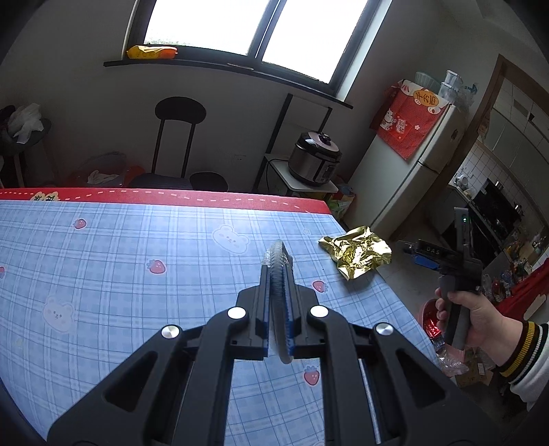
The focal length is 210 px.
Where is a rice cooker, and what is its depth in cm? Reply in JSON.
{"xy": [315, 157], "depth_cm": 108.7}
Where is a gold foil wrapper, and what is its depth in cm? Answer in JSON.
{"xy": [359, 251], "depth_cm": 41.6}
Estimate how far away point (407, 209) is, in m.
1.57
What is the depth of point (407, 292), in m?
1.49
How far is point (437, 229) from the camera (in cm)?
253.8
